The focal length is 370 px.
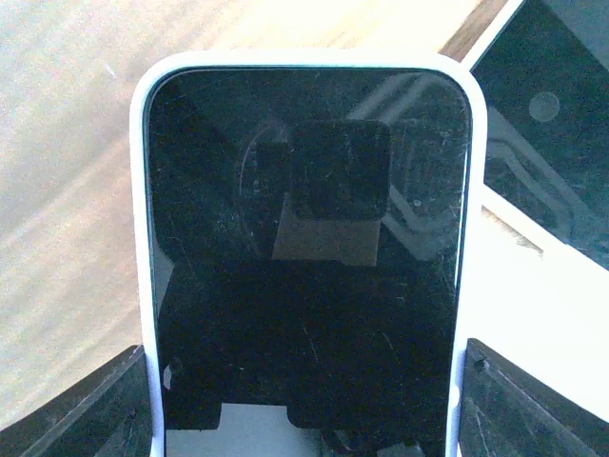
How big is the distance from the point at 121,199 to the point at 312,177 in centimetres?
10.2

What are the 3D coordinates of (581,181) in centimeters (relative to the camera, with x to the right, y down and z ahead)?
(8.8, -1.6, 11.6)

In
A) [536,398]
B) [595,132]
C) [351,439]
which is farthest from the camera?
[595,132]

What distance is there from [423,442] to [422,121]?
2.34 inches

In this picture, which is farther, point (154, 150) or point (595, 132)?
point (595, 132)

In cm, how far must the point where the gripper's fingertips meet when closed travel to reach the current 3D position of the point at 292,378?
1.3

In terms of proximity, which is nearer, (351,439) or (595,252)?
(351,439)

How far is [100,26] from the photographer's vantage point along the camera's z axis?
0.462 ft

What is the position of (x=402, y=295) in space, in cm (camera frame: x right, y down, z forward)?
(2.1, 1.3, 8.0)

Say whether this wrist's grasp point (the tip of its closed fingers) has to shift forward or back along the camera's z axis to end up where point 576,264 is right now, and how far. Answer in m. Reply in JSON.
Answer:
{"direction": "forward", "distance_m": 0.023}

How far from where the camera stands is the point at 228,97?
0.075 meters

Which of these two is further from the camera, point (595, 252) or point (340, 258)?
point (595, 252)

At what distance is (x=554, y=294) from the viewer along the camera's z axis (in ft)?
0.432

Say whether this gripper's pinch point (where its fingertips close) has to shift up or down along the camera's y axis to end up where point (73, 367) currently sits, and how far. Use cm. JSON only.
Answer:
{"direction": "down", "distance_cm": 2.3}

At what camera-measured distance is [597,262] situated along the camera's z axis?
11.7cm

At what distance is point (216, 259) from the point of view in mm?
80

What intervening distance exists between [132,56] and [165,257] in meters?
0.100

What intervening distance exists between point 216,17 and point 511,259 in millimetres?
138

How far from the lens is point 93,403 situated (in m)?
0.063

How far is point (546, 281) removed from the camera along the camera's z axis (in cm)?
13.2

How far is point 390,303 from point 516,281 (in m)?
0.078

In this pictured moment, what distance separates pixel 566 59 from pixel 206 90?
0.111 meters

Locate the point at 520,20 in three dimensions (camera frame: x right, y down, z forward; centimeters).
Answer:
(6.7, -6.6, 11.5)

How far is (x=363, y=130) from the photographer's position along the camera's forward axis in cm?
7.5

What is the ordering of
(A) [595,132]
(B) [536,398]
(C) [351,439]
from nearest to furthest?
(B) [536,398], (C) [351,439], (A) [595,132]

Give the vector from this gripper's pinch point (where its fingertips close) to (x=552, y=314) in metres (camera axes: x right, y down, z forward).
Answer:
(0.089, -0.005, 0.037)

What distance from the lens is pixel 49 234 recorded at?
0.499 feet
